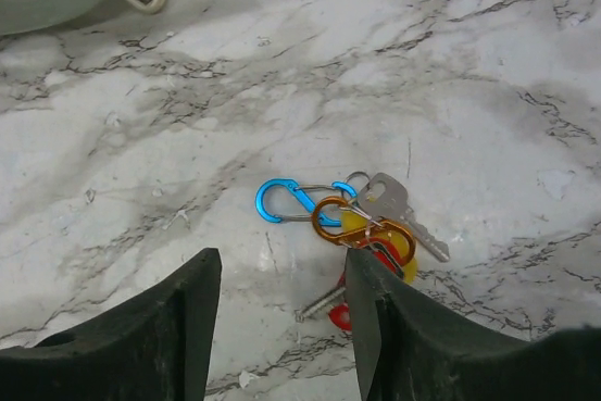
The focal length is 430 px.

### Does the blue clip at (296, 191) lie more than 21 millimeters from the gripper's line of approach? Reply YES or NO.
YES

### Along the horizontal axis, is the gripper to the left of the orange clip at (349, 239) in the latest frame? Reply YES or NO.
YES

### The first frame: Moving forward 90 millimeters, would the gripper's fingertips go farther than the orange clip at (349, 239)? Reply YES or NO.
YES

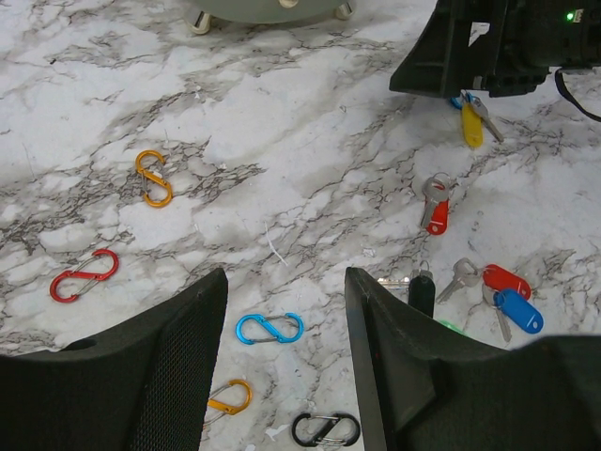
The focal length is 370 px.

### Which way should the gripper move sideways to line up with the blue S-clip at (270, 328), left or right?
Left

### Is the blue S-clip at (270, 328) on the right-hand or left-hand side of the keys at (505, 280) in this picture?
Left

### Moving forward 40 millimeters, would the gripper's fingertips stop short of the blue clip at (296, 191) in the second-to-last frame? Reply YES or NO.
YES

